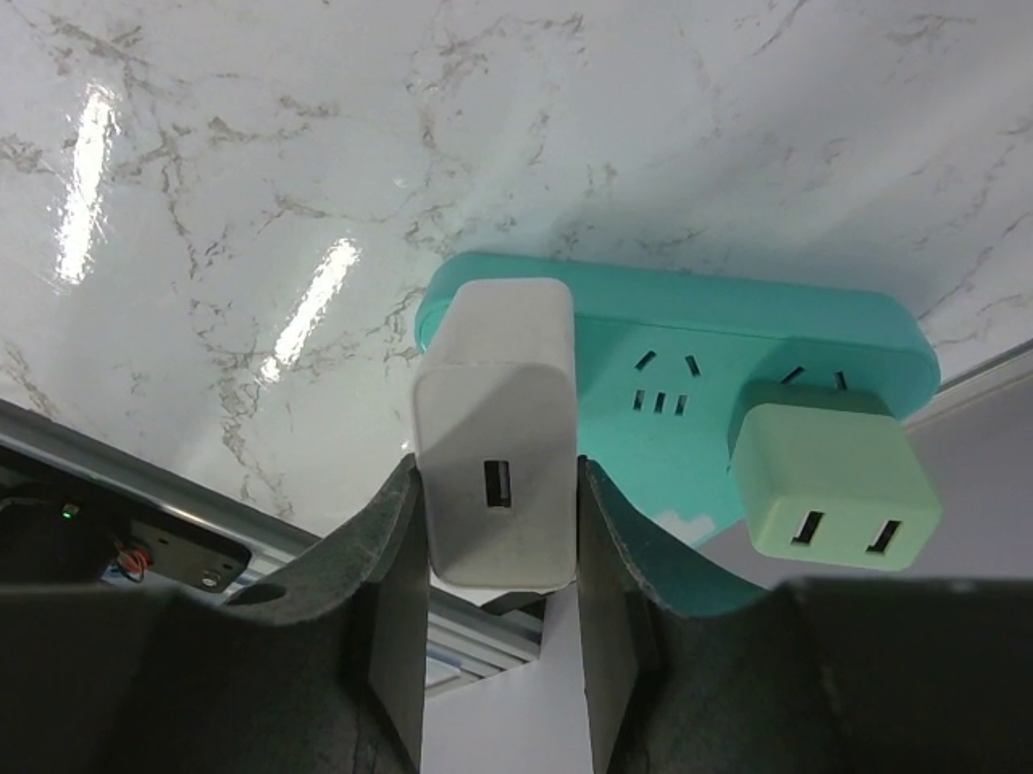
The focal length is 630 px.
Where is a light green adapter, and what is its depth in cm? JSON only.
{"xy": [833, 491], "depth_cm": 14.8}
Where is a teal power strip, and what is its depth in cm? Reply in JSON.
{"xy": [677, 363], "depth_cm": 18.1}
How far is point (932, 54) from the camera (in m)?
0.144
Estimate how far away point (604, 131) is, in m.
0.167
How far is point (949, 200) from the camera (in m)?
0.168
